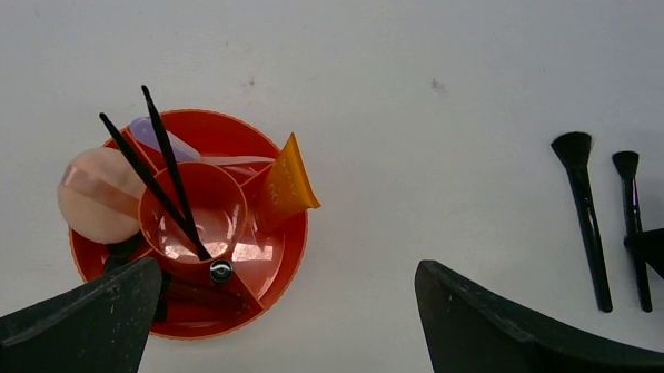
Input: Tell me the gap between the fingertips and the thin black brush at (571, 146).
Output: About 17.0 inches
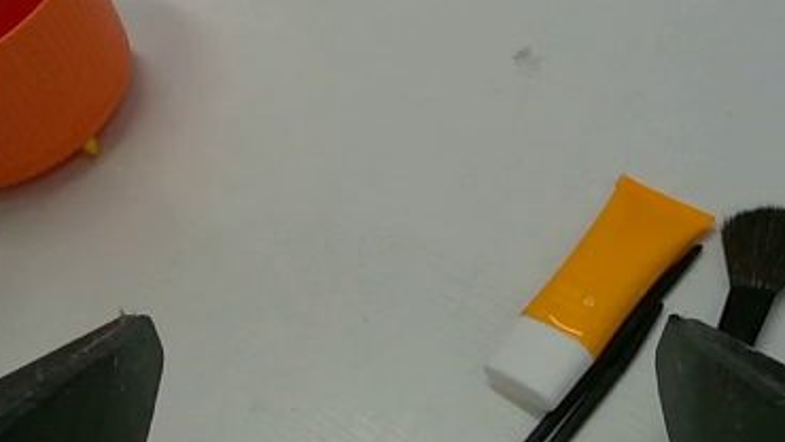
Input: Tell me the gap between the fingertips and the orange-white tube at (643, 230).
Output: About 9.1 inches
